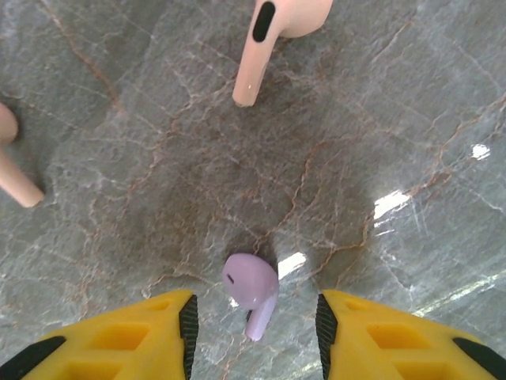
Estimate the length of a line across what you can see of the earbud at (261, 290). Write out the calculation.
Physical span ≈ 1.3 cm
Endpoints: (236, 301), (278, 283)
Span in the image = √((278 - 236)² + (301 - 283)²) = 46 px
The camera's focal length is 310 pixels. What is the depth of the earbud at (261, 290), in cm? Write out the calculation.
Depth = focal length · physical span / span in the image = 310 · 1.3 / 46 = 8.8 cm
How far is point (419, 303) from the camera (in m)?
0.099
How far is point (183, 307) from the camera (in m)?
0.079
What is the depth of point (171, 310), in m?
0.075
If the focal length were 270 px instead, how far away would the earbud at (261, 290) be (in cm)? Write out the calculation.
Depth = focal length · physical span / span in the image = 270 · 1.3 / 46 = 7.6 cm
